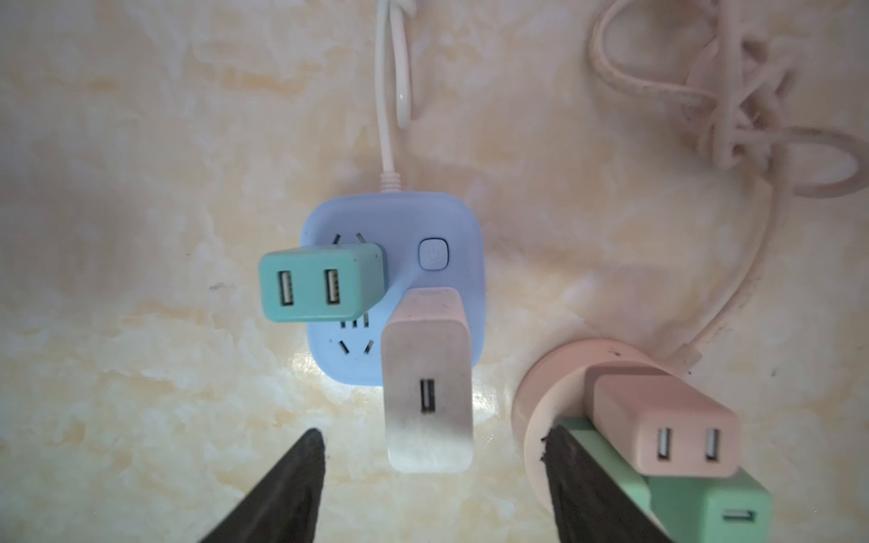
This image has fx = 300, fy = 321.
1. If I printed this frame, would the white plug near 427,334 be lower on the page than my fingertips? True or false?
false
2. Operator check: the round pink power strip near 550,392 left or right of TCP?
right
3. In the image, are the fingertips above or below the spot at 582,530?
above
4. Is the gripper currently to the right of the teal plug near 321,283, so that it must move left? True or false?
true
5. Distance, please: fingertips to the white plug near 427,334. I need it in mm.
approximately 32 millimeters
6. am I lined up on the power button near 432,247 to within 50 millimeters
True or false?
true
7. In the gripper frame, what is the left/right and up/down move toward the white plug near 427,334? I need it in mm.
left 2 millimeters, up 24 millimeters
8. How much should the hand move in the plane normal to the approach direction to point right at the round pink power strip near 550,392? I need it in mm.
right 64 millimeters, down 42 millimeters
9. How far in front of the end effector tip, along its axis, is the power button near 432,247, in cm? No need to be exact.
approximately 8 centimeters
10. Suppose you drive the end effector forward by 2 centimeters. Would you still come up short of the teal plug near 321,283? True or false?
true
